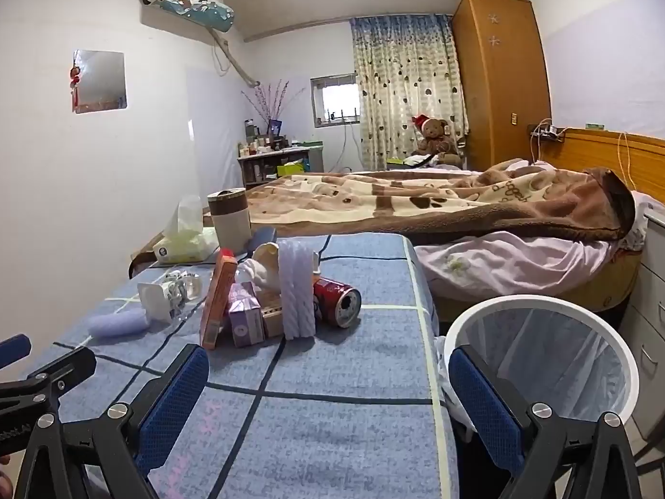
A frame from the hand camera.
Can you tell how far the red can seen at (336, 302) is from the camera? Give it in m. 0.324 meters
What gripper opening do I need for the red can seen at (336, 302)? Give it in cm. 5.7 centimeters
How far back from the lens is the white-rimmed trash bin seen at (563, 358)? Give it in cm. 29.0 centimeters
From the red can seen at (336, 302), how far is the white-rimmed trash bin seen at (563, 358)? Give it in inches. 12.8 inches
